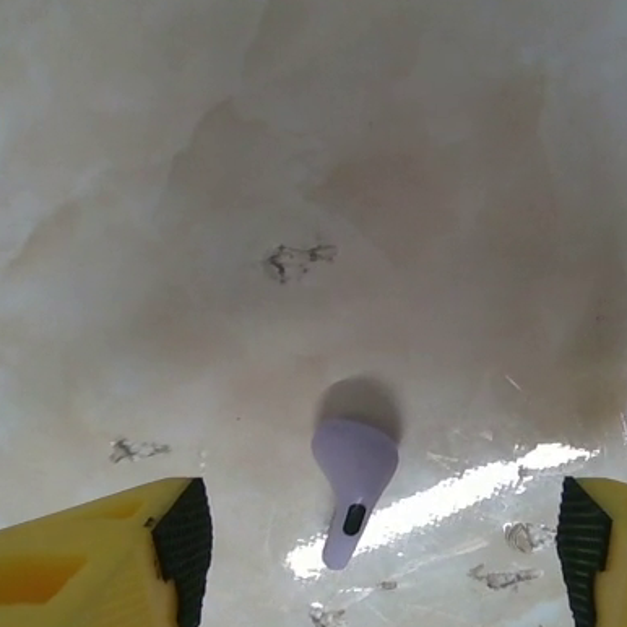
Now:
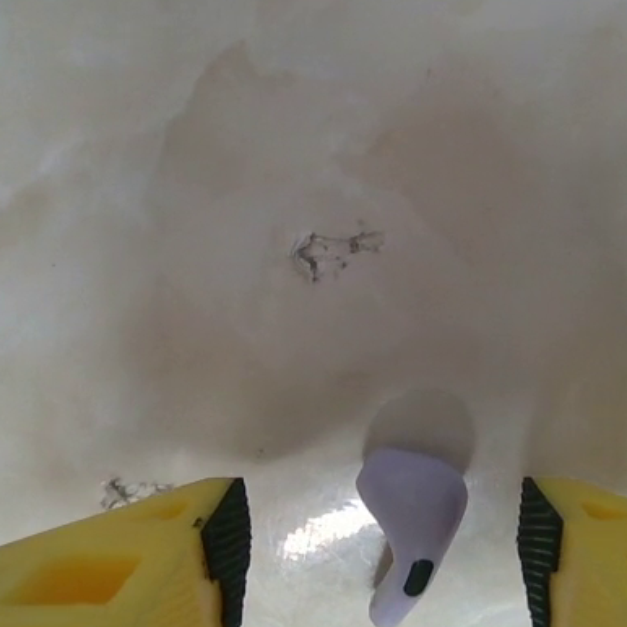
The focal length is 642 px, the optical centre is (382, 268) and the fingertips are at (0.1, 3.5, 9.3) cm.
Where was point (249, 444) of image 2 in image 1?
[229, 413]
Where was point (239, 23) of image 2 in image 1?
[229, 83]
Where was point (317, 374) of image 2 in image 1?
[283, 356]
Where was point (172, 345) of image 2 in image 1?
[171, 331]
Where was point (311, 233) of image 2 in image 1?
[280, 244]
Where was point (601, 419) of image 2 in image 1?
[510, 402]
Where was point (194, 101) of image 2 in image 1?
[193, 141]
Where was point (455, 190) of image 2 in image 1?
[391, 214]
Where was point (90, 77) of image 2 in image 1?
[115, 121]
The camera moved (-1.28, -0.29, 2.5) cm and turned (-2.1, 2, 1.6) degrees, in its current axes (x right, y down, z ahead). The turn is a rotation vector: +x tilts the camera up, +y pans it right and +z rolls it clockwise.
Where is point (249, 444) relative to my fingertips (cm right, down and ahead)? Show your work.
Match in image 1: (229, 413)
Lens distortion: small
Without the rotation = (229, 413) rotated by (2.1, -2, -1.6) degrees = (210, 394)
Disparity in y = 394 - 444 = -50 px
Pixels from centre = 394 - 268 = 126 px
Depth = (focal length * move down - pixels from centre * move ahead) / disparity = (642 * (-0.29) - 126 * 2.5) / (-50) = (-186.18 - 315) / (-50) = -501.18 / (-50) = 10.0 cm
Right of the camera = (x - centre x) * depth / focal length = (249 - 382) * 10.0 / 642 = -2.1 cm
Down from the camera = (y - centre y) * depth / focal length = (444 - 268) * 10.0 / 642 = 2.7 cm
From the fingertips = (right, down, depth) - fingertips = (-2.1, 2.7, 10.0) - (0.1, 3.5, 9.3) = (-2.2, -0.8, 0.7) cm
Between the fingers? maybe
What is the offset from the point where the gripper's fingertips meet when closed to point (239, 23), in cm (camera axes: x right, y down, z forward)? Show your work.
Match in image 1: (229, 83)
Lens distortion: small
Without the rotation = (229, 83) rotated by (2.1, -2, -1.6) degrees = (198, 60)
Disparity in x = 198 - 239 = -41 px
Pixels from centre = 198 - 382 = -184 px
Depth = (focal length * move right - pixels from centre * move ahead) / disparity = (642 * (-1.28) - (-184) * 2.5) / (-41) = (-821.76 - (-460)) / (-41) = -361.76 / (-41) = 8.8 cm
Right of the camera = (x - centre x) * depth / focal length = (239 - 382) * 8.8 / 642 = -2.0 cm
Down from the camera = (y - centre y) * depth / focal length = (23 - 268) * 8.8 / 642 = -3.4 cm
From the fingertips = (right, down, depth) - fingertips = (-2.0, -3.4, 8.8) - (0.1, 3.5, 9.3) = (-2.1, -6.9, -0.5) cm
Between the fingers? no
